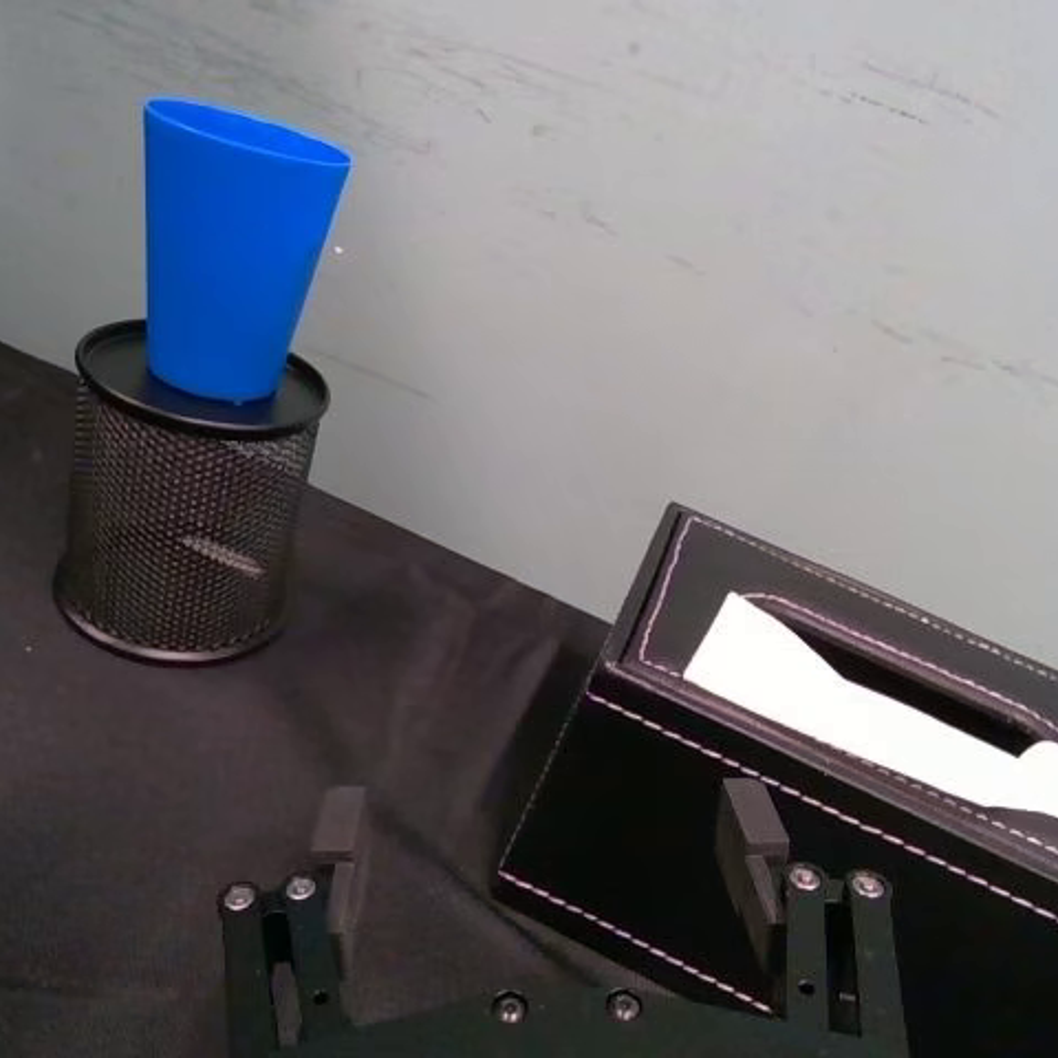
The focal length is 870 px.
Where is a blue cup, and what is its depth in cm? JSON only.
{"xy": [243, 188], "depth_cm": 24.6}
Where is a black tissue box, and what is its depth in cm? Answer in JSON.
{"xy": [1041, 931], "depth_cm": 21.1}
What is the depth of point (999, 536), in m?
0.646
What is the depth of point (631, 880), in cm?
24.7
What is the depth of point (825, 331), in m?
0.629
